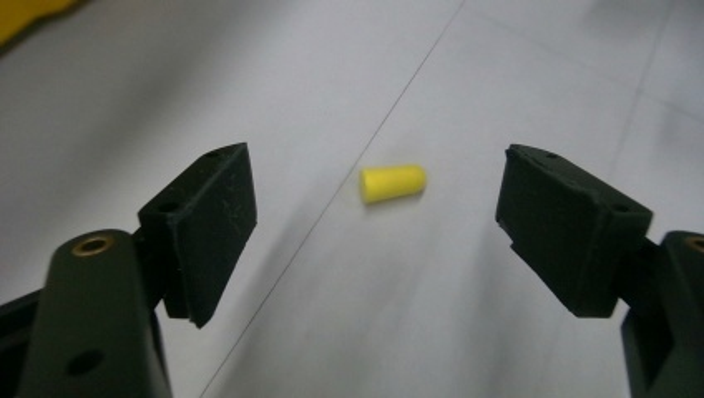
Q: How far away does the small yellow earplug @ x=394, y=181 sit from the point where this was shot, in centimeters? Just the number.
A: 13.0
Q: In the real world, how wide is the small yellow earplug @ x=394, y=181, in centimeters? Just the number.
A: 1.2
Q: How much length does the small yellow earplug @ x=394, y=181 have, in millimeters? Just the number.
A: 25
